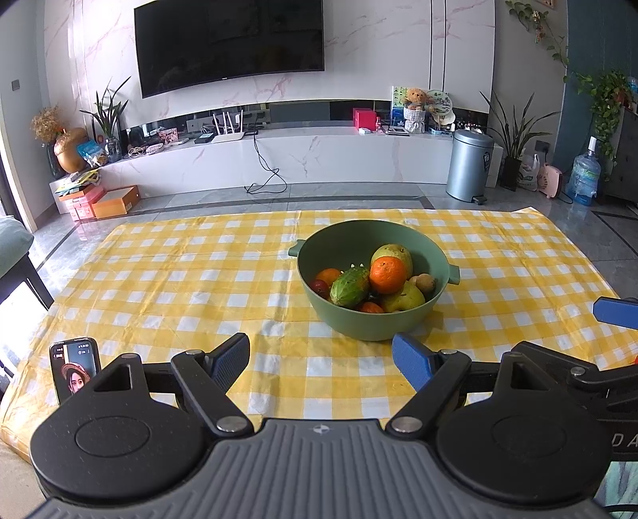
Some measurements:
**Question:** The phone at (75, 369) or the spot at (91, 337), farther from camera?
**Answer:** spot at (91, 337)

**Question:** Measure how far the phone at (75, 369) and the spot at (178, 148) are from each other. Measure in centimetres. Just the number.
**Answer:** 173.0

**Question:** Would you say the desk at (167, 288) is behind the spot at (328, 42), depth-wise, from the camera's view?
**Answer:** no

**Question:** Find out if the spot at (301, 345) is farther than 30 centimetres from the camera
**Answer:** yes

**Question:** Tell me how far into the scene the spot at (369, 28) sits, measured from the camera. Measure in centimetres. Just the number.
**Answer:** 134.4

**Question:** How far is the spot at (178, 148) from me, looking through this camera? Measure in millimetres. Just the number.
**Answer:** 1584

